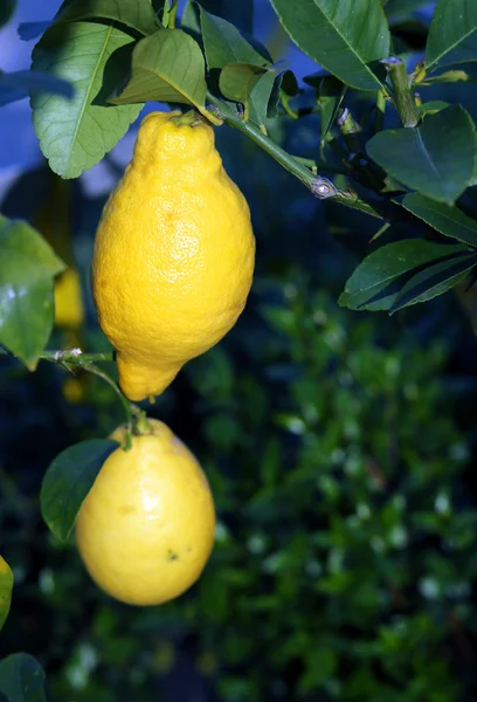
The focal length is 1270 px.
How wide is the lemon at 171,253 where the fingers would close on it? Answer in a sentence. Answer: The estimated width of the lemon at 171,253 is 6cm.
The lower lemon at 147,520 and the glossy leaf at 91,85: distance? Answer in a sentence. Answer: The 3D distance between the lower lemon at 147,520 and the glossy leaf at 91,85 comes to 20cm.
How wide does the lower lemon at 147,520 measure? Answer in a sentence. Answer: The lower lemon at 147,520 is approximately 6cm in width.
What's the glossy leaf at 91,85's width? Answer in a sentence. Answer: From the image, the width of the glossy leaf at 91,85 is estimated at 4cm.
